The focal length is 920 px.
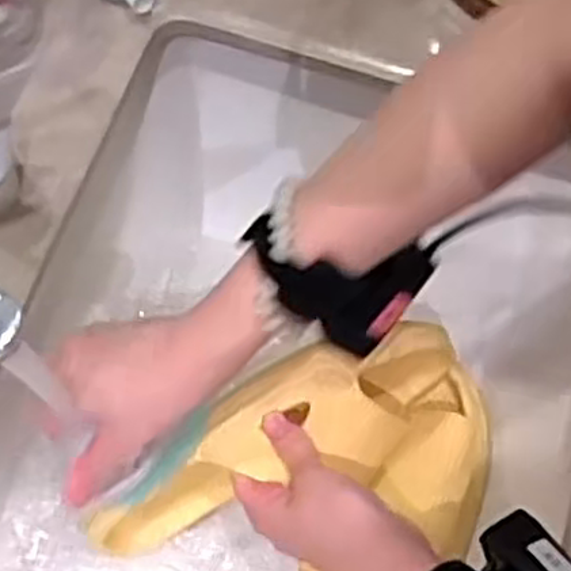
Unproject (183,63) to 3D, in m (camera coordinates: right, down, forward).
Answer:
(-0.071, -0.155, 0.637)

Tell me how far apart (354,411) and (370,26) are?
0.247 metres

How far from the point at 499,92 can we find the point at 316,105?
30.0 cm

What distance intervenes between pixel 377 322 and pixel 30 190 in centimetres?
21.6

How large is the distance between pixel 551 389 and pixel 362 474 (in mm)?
131

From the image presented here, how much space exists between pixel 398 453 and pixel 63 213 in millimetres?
241

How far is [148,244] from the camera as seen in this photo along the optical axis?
0.679 metres

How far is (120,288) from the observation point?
681 mm

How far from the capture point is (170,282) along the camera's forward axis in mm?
689

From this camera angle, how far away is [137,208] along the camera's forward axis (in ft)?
2.199

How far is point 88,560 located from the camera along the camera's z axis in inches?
23.87

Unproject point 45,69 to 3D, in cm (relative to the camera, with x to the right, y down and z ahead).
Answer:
(-14.7, -13.2, 56.0)

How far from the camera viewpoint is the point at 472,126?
1.169 feet

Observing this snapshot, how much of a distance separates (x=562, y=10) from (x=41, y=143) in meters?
0.324

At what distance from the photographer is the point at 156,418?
1.530ft

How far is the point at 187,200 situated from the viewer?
678mm

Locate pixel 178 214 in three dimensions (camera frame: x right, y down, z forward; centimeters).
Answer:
(-8.0, -5.3, 68.0)

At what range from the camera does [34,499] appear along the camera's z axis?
61.4 centimetres
